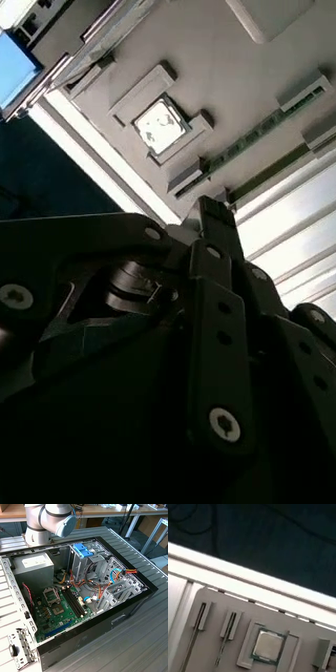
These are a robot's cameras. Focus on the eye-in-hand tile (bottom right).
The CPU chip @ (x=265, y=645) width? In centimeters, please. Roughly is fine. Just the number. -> 3
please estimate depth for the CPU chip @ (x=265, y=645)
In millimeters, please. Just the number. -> 350
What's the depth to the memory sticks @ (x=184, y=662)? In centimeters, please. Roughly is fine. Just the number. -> 35
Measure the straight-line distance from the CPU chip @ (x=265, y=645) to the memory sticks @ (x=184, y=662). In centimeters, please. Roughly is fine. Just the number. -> 10
